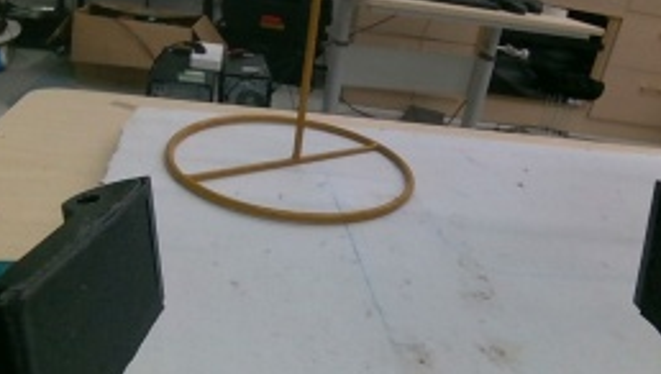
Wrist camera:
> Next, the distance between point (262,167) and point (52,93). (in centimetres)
The distance is about 23.6 centimetres.
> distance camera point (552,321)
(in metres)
It's roughly 0.260 metres from the lens.
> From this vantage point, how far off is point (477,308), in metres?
Somewhere near 0.260 metres.
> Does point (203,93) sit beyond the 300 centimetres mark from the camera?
No
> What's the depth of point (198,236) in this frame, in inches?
That's 11.0 inches.
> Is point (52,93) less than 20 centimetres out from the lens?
No
